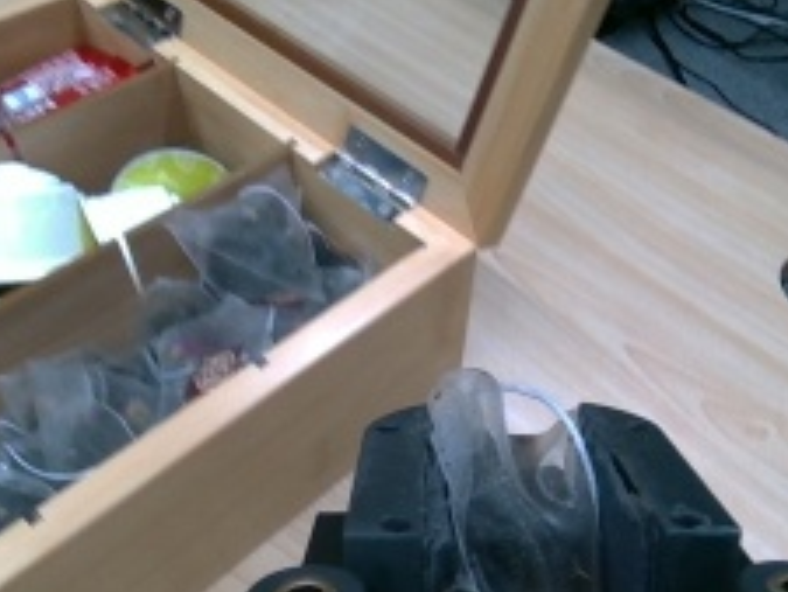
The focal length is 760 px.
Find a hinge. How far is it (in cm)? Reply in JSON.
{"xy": [365, 173], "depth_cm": 26.2}
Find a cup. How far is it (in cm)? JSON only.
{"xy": [15, 208], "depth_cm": 24.4}
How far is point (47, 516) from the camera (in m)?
0.182
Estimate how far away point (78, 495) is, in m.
0.185
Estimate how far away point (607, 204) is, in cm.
37.3
